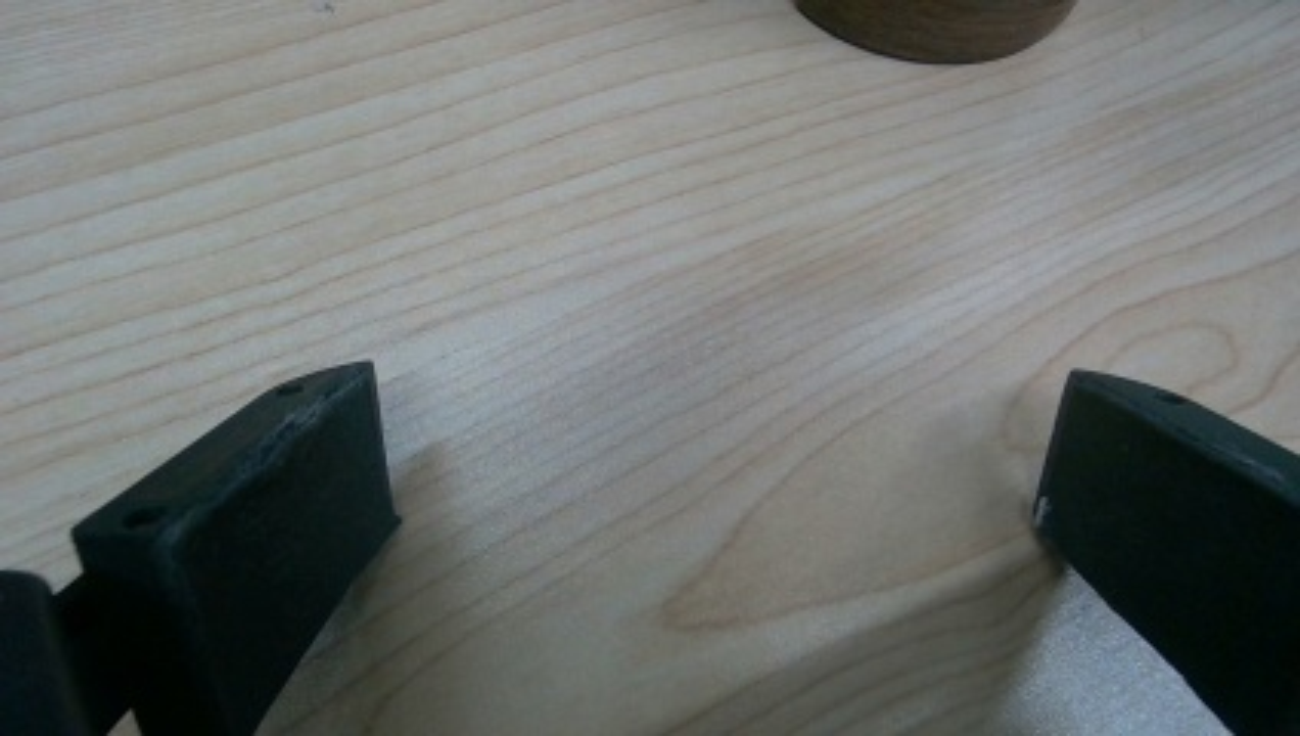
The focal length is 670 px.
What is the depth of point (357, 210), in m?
0.12
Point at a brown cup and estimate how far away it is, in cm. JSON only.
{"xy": [936, 32], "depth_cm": 12.7}
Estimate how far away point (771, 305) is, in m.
0.11
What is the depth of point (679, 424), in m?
0.10
